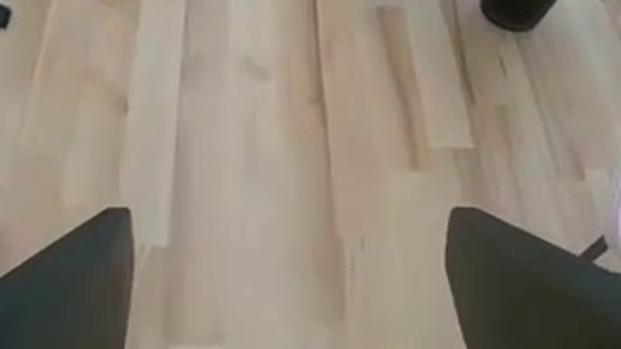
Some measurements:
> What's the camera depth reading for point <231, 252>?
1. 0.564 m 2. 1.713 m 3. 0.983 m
1. 0.564 m
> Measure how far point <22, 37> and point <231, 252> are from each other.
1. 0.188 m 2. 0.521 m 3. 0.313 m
3. 0.313 m
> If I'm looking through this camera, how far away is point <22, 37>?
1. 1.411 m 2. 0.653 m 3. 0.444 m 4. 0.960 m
2. 0.653 m
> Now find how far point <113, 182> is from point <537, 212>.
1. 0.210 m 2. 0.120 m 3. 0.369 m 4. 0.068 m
3. 0.369 m
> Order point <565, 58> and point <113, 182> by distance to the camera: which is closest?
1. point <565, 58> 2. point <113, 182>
2. point <113, 182>
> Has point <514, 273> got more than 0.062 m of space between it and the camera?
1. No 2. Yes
2. Yes
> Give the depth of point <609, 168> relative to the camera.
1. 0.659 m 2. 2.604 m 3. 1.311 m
1. 0.659 m
